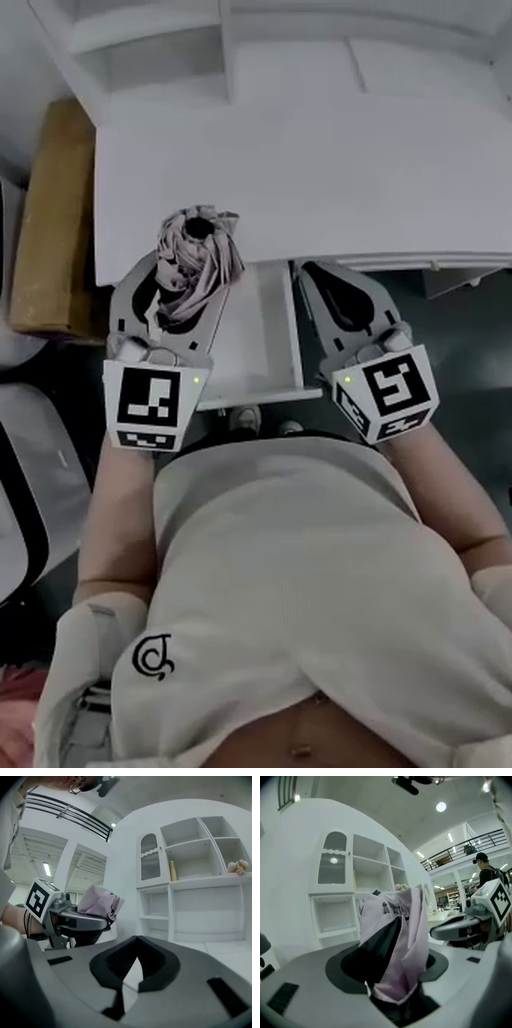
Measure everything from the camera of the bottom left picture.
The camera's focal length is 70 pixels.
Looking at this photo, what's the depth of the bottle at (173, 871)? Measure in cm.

50.2 centimetres

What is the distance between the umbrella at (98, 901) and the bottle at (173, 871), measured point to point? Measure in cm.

61.6 centimetres

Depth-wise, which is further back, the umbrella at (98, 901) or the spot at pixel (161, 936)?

the spot at pixel (161, 936)

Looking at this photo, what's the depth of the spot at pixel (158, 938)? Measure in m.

0.702 metres

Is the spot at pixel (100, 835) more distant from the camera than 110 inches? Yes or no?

no

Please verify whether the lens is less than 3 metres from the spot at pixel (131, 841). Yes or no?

yes

